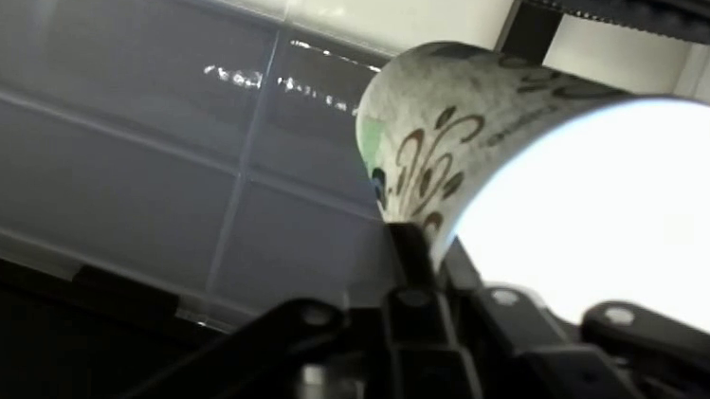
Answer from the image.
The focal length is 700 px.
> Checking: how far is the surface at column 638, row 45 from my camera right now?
Close to 16.7in.
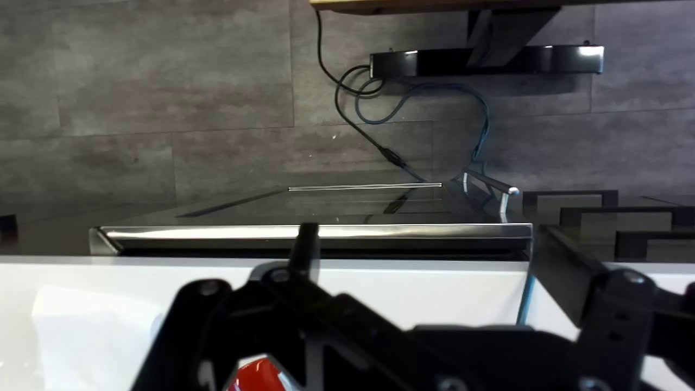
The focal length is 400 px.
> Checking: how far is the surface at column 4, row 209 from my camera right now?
Close to 63.4in.
